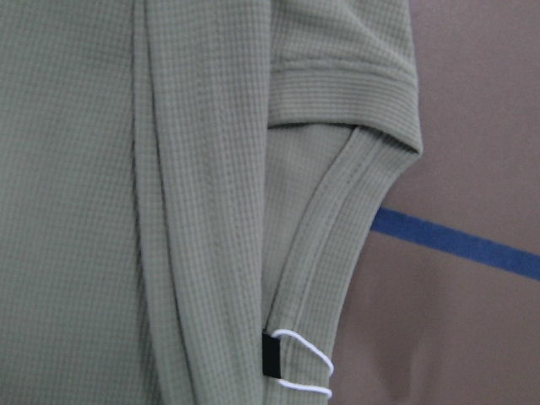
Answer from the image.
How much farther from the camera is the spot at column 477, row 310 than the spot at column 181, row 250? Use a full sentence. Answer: Taking the spot at column 181, row 250 as the reference, the spot at column 477, row 310 is farther away by 3.0 centimeters.
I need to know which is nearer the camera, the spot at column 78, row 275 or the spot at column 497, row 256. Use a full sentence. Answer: Comparing how far the spot at column 78, row 275 and the spot at column 497, row 256 are from the camera, the nearer is the spot at column 78, row 275.
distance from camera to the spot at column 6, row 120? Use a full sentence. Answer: The range from the camera to the spot at column 6, row 120 is 12.4 centimeters.
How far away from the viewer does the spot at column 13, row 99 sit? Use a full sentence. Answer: The spot at column 13, row 99 is at a depth of 12.4 centimeters.
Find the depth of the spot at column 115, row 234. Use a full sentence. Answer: In camera coordinates, the spot at column 115, row 234 has a depth of 12.9 centimeters.
